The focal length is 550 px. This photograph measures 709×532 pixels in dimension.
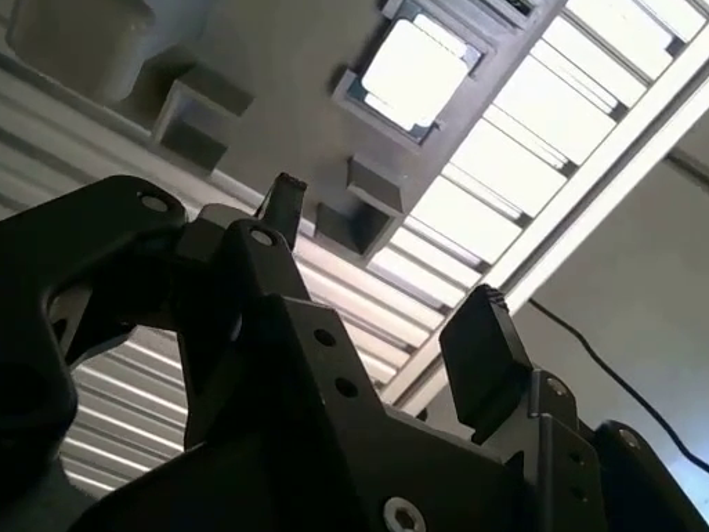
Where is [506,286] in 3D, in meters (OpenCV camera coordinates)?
(0.101, 0.014, 0.359)

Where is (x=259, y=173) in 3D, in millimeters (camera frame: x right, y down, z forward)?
(-54, -52, 312)

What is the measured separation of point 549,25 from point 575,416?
0.226 metres

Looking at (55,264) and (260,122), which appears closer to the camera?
(55,264)

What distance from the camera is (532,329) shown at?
1.409m

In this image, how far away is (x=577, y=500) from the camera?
7.9 centimetres

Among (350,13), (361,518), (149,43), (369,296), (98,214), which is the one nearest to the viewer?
(361,518)

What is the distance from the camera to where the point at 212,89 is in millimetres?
267

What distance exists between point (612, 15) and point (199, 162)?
0.729 ft

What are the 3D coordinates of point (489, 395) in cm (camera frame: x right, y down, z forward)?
(3.1, 3.0, 12.3)

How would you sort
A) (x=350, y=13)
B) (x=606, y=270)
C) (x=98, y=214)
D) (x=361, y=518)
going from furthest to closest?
(x=606, y=270) > (x=350, y=13) > (x=98, y=214) > (x=361, y=518)

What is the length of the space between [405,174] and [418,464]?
252 mm

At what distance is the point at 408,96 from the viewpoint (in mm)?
274

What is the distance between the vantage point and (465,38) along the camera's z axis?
0.868ft

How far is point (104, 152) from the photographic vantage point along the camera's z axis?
1.028ft

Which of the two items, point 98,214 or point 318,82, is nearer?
point 98,214

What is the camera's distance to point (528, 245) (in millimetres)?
342

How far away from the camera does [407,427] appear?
0.078m

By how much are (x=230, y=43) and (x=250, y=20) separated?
0.052 feet

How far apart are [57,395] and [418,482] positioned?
1.74 inches

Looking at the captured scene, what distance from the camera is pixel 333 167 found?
30.9 centimetres

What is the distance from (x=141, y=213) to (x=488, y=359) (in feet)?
0.273

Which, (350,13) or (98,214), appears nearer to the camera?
(98,214)
